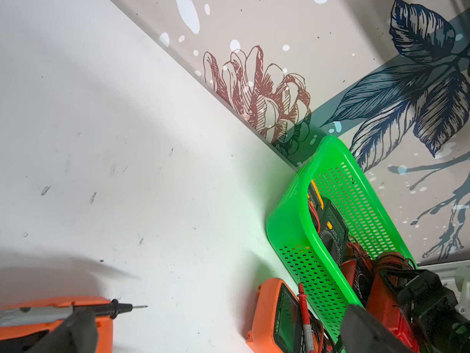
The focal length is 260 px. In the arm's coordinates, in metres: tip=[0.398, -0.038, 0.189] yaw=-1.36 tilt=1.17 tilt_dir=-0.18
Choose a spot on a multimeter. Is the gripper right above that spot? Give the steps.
Multimeter: at (275, 341)
Spot straight below the gripper: (75, 330)
Gap right in the image: about 0.184 m
Gap up in the image: about -0.008 m
Image right, in the arm's axes = (cos(yaw), sin(yaw)) = (cos(-1.36), sin(-1.36)) = (0.209, -0.978)
Image up, in the arm's axes = (-sin(yaw), cos(yaw)) = (0.978, 0.209)
Move = gap right * image right + gap up * image up = 0.184 * (0.209, -0.978) + (-0.008) * (0.978, 0.209) = (0.031, -0.182) m
Target = tip + move = (0.398, -0.038) + (0.031, -0.182) = (0.429, -0.220) m
Length of the move = sqrt(0.031^2 + (-0.182)^2) = 0.185 m
Lined up (within 0.02 m)? 0.185 >= 0.02, so no
